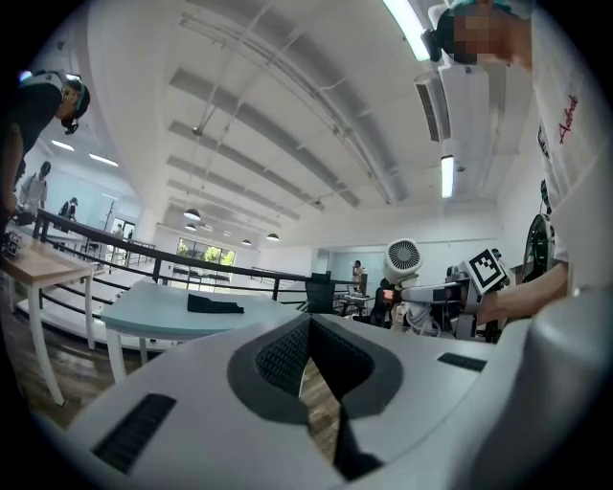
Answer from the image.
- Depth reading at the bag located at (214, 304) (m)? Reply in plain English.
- 0.80 meters from the camera.
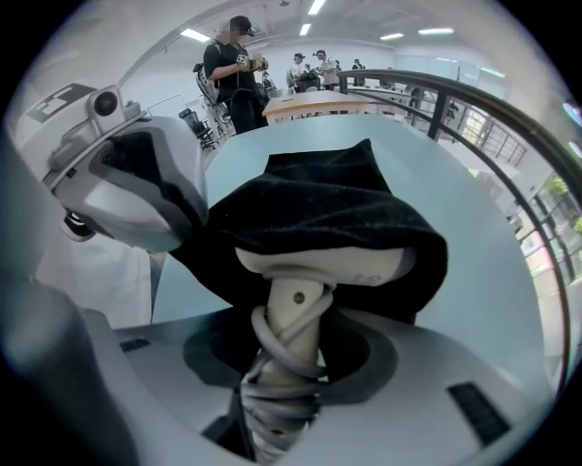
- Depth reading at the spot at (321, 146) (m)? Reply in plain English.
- 0.35 meters from the camera.
